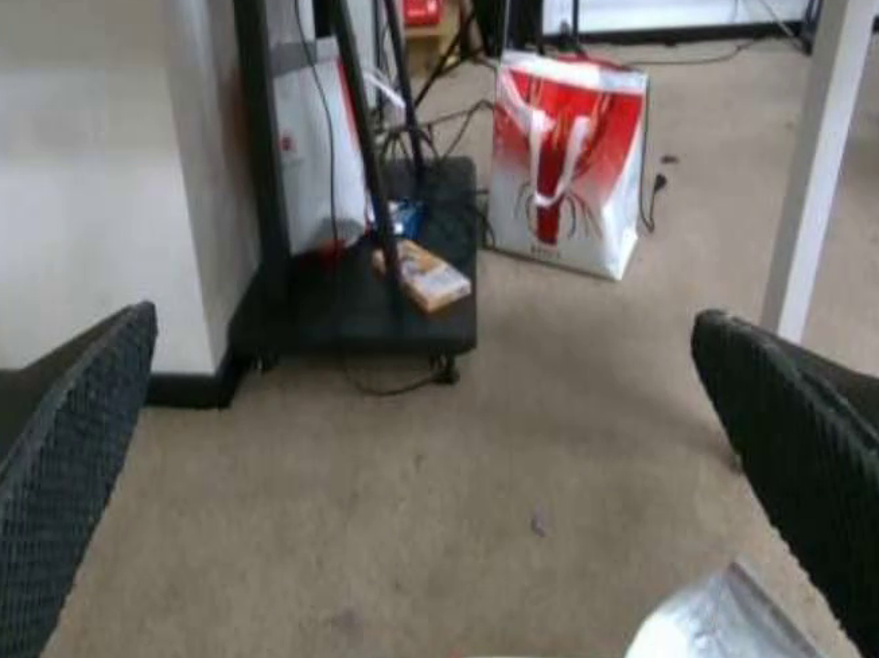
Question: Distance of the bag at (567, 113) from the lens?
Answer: 122.3 centimetres.

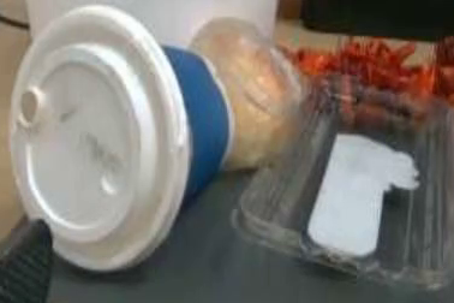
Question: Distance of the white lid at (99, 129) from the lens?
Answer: 24.0 centimetres.

